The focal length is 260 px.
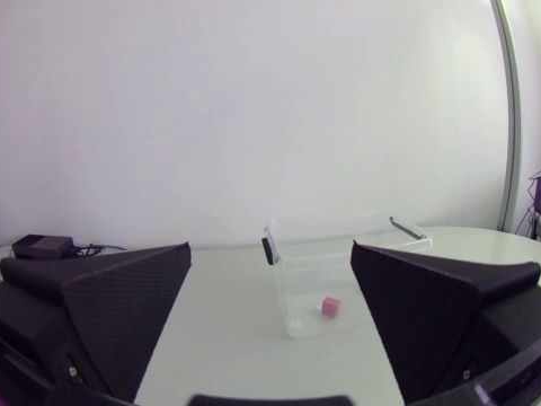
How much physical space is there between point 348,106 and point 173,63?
0.56 m

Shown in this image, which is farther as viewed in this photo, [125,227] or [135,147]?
[125,227]

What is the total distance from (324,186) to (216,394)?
665 millimetres

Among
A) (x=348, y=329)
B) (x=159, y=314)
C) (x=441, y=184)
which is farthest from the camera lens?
(x=441, y=184)

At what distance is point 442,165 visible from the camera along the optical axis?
87.6 centimetres

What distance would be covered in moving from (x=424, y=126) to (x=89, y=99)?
118.1 centimetres

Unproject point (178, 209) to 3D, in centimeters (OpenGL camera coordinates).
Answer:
(-28.2, -2.2, -75.2)

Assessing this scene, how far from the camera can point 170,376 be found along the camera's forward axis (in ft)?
1.02

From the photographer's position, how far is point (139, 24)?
571 millimetres

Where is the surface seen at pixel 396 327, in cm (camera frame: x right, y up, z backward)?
(4.1, -4.2, -7.0)

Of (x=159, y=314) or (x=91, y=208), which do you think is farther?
(x=91, y=208)

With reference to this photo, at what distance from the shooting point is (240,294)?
553mm

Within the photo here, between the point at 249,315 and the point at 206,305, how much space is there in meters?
0.10

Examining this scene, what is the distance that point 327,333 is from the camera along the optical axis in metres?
0.42

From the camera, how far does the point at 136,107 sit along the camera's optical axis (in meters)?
0.65

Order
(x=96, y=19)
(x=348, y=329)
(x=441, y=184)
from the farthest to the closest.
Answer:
(x=441, y=184) > (x=96, y=19) > (x=348, y=329)

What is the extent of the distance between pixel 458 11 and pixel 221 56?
114.8 cm

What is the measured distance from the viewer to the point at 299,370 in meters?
0.34

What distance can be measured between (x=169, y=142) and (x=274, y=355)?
61.7 centimetres

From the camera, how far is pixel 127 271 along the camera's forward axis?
62mm

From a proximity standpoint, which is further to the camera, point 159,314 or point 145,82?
point 145,82

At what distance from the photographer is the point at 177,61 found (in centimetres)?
63.2

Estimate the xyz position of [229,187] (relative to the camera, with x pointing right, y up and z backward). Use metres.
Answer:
(-0.124, 0.045, -0.761)
